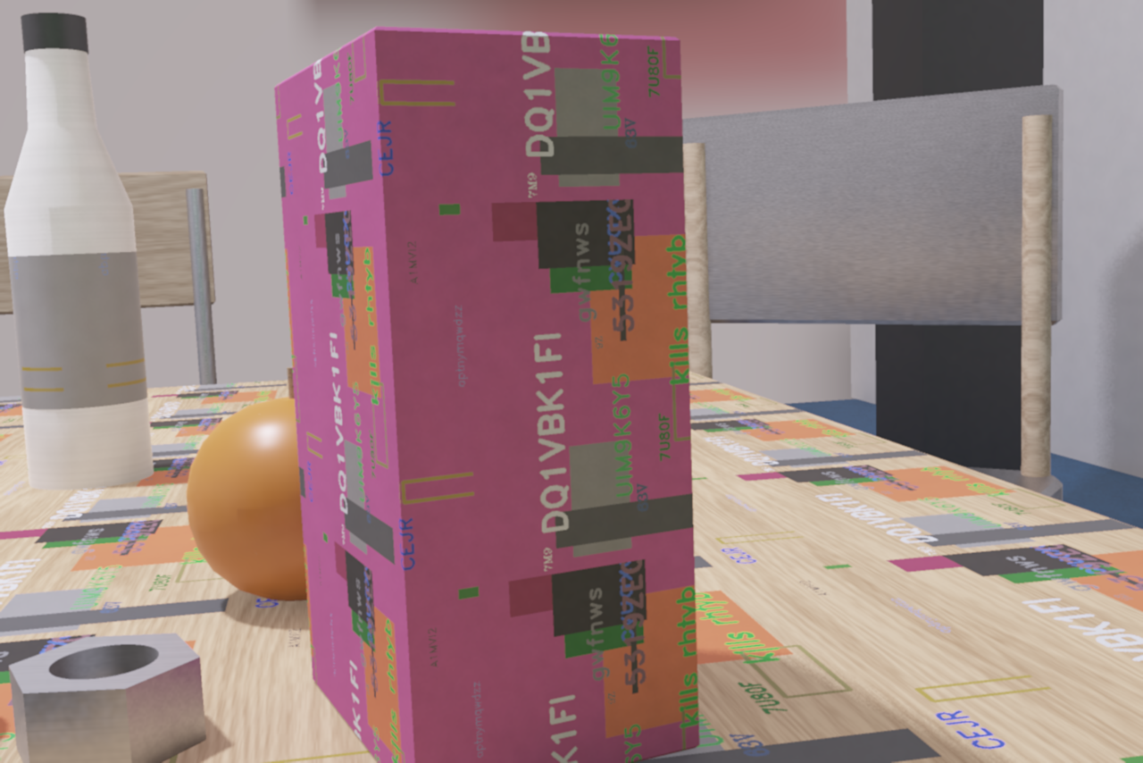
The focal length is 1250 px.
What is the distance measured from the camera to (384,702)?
0.267m

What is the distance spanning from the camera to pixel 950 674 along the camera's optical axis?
31.8cm

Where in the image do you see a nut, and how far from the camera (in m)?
(111, 707), 0.273 m

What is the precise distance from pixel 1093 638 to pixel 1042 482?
95.5 centimetres

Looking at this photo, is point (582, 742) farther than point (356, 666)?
No

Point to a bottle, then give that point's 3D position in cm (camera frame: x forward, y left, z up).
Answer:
[74, 279], at (60.4, 24.0, 4.9)

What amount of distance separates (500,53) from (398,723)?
13.7cm

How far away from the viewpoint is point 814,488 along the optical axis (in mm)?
551

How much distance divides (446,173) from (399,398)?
45 mm

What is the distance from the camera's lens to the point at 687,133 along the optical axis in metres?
1.443

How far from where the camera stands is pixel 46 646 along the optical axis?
0.370 metres

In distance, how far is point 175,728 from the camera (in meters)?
0.286

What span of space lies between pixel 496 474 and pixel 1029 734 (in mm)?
135

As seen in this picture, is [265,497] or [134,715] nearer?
[134,715]

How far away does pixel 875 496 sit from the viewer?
0.530 metres

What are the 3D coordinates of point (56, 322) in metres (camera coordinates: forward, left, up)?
(0.604, 0.249, 0.029)

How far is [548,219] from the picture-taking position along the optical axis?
0.826 feet

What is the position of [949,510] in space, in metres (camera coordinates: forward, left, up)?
(0.498, -0.151, -0.052)

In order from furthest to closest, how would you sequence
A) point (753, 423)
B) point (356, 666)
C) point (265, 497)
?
point (753, 423) > point (265, 497) > point (356, 666)
